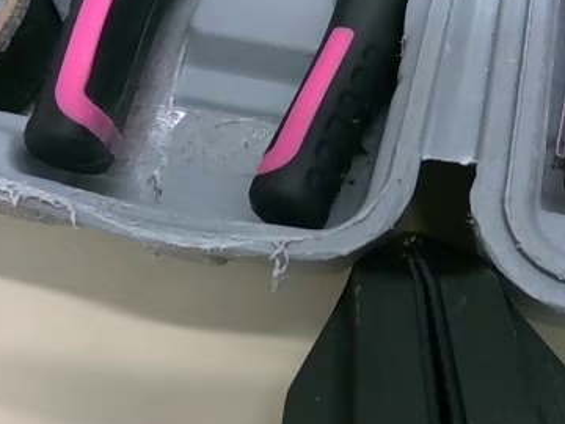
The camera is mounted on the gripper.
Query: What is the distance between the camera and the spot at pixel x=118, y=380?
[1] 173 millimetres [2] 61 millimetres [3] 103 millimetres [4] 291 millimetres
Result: 3
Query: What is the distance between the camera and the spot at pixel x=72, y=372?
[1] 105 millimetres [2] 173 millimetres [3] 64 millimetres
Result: 1
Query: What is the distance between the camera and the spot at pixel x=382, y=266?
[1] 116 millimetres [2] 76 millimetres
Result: 2
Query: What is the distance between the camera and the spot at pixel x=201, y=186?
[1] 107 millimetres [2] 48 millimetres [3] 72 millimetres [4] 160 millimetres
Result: 1
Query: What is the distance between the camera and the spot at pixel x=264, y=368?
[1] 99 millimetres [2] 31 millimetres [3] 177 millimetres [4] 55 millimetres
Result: 1
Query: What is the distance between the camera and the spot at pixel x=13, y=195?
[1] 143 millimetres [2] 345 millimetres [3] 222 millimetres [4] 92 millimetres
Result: 4
